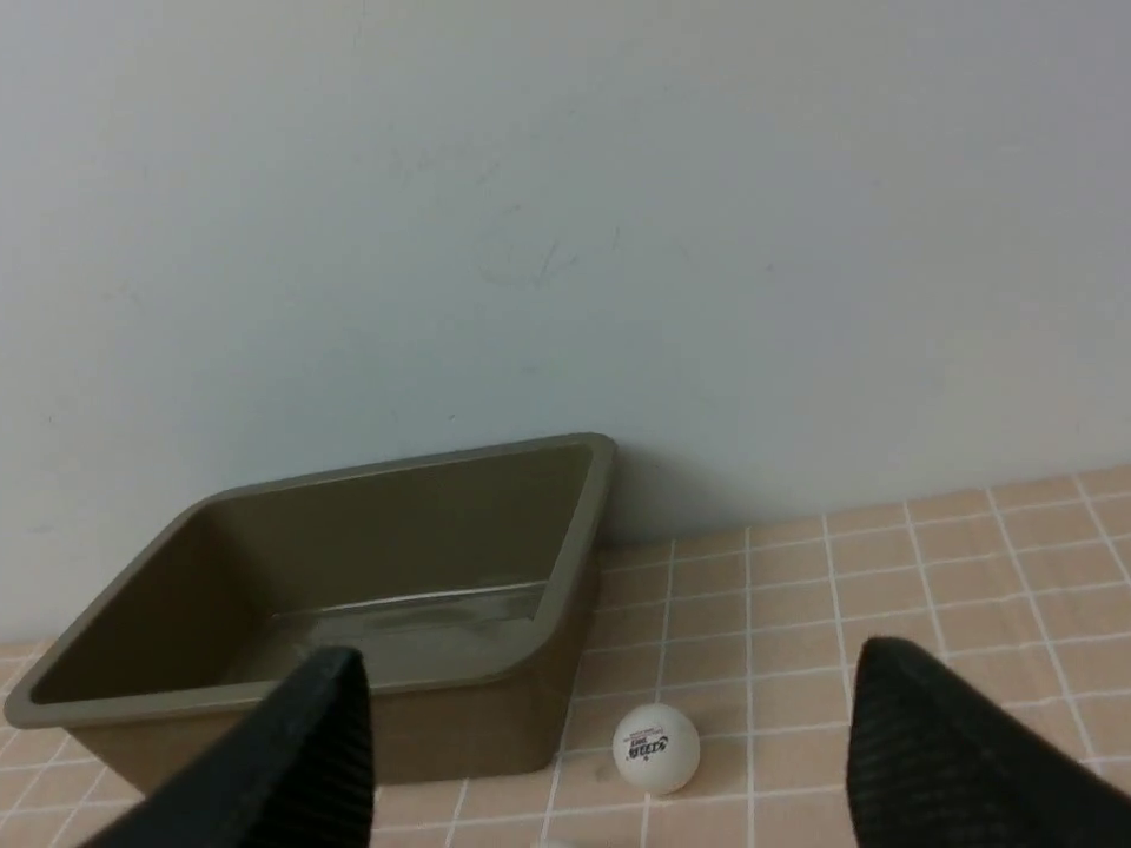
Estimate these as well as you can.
the printed ball span across = 4.0 centimeters
estimated depth of the box = 69.1 centimeters
